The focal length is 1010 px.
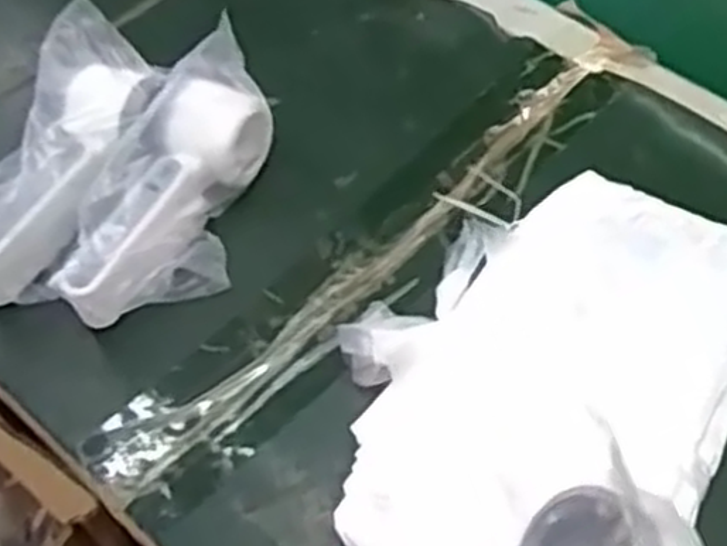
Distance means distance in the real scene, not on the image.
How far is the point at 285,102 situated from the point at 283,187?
7.5cm

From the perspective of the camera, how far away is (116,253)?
1.893ft

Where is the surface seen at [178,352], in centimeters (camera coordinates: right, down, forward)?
(-10.3, 4.5, 59.6)

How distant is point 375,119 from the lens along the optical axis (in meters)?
0.68

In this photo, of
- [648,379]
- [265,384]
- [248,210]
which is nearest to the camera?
[648,379]

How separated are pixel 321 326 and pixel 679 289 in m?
0.20

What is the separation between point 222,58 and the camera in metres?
0.62

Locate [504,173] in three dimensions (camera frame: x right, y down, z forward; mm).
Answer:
(88, -63, 623)

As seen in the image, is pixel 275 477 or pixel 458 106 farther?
pixel 458 106

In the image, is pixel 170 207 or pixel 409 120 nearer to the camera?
pixel 170 207

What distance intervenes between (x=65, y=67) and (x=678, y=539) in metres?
0.45

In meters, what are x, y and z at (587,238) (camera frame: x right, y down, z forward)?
(0.124, -0.019, 0.546)

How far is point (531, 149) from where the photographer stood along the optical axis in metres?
0.63

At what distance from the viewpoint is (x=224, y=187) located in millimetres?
621

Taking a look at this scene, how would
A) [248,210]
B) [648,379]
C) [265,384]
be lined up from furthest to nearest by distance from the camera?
1. [248,210]
2. [265,384]
3. [648,379]

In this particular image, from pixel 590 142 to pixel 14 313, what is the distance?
36.0 centimetres

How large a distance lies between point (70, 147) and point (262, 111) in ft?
0.37

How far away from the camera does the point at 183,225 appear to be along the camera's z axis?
602mm

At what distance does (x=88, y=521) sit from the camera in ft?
2.12

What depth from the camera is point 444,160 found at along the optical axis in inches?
25.49

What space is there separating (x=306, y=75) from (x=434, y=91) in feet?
0.30

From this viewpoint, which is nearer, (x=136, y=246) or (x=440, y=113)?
(x=136, y=246)

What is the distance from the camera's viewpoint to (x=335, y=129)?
2.218 ft
